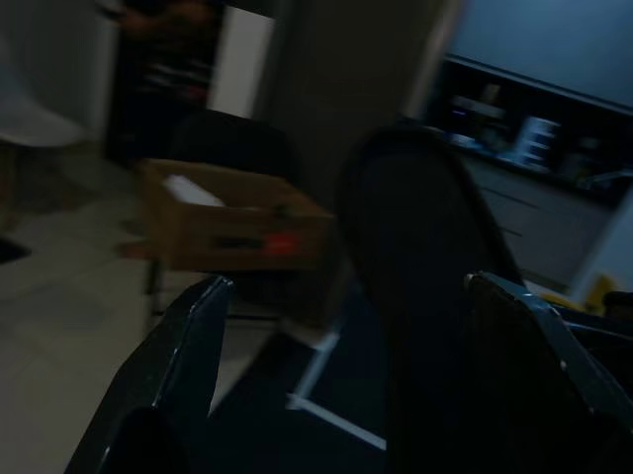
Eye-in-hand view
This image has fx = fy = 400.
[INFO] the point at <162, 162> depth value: 41 inches
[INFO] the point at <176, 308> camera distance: 3 inches
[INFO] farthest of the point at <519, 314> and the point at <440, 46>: The point at <440, 46>
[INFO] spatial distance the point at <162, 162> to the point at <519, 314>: 43 inches
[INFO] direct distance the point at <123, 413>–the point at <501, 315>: 3 inches
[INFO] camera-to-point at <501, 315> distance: 4 inches
